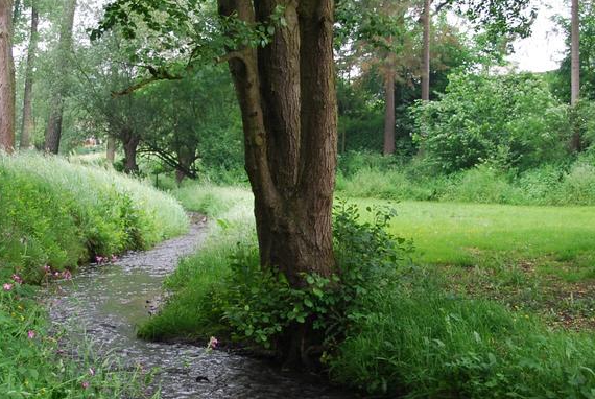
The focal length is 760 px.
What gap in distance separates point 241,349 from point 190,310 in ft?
3.41

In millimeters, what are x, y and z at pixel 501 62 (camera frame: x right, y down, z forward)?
(8925, -6038, 33241)

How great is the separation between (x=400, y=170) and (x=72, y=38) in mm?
14950

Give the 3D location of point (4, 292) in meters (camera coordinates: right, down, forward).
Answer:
(-1.80, 0.57, 4.61)

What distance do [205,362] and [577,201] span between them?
58.5 ft

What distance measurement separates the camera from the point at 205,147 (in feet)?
104

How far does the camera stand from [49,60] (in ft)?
104

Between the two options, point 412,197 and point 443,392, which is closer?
point 443,392

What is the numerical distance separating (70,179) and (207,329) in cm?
802

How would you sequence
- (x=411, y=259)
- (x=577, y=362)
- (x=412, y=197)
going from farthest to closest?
(x=412, y=197) > (x=411, y=259) > (x=577, y=362)

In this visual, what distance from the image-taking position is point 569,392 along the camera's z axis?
5.18 m

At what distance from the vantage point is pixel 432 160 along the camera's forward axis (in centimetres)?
2842

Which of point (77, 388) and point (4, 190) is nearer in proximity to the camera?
point (77, 388)

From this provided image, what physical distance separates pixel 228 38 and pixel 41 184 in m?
8.23

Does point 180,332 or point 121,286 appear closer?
point 180,332

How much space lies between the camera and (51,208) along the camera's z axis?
1281 cm

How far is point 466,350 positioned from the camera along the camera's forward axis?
6174mm

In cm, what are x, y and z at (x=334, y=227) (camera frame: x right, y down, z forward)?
(42, 32, 880)

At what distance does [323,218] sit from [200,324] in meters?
2.00

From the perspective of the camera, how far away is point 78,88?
99.5 ft

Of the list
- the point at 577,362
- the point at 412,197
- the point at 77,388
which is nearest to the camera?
the point at 77,388

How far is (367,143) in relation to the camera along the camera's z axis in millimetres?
33847

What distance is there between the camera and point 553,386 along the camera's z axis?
212 inches
